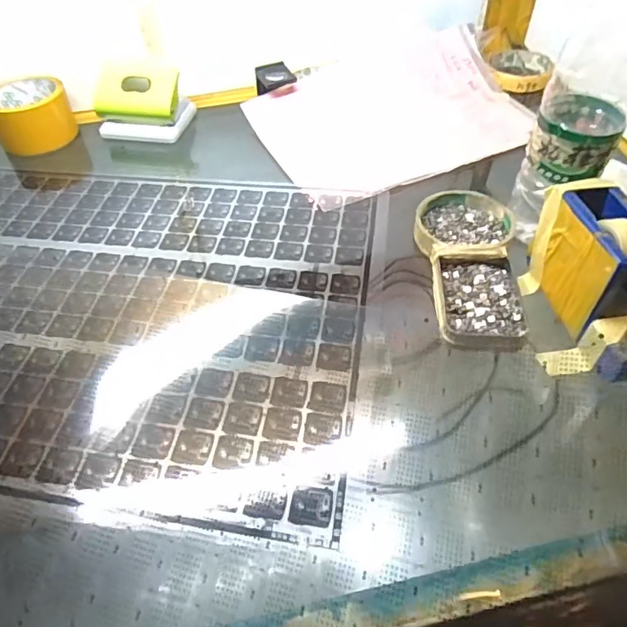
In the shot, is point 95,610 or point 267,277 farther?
point 267,277

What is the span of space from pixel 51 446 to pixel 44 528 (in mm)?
58

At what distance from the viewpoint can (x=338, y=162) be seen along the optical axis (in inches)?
22.42

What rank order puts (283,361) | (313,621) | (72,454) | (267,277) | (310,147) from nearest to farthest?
1. (313,621)
2. (72,454)
3. (283,361)
4. (267,277)
5. (310,147)

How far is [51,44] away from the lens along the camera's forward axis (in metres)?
0.681

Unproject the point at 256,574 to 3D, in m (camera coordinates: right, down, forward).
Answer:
(-0.031, 0.142, 0.290)

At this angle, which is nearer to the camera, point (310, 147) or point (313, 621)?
point (313, 621)

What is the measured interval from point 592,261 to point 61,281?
16.81 inches

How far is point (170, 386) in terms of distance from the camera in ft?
1.235

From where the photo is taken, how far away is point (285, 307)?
1.403ft

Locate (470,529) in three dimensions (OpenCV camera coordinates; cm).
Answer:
(14.5, 20.0, 49.8)

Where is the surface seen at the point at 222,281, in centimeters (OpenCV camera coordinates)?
(-8.0, -2.8, 44.9)

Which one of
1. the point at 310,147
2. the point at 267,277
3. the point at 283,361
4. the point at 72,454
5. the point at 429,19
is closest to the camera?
the point at 72,454

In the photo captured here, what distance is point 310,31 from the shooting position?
30.20 inches

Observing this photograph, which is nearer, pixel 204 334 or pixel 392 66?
pixel 204 334

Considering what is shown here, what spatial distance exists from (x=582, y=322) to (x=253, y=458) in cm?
25.2

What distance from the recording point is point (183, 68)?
29.57 inches

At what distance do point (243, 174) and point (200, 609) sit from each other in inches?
25.41

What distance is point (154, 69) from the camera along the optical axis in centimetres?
60.1

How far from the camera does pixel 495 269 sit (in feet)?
1.443

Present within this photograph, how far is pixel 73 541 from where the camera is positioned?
0.301m

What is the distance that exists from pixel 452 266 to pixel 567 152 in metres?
0.121

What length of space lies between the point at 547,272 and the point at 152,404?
316 mm
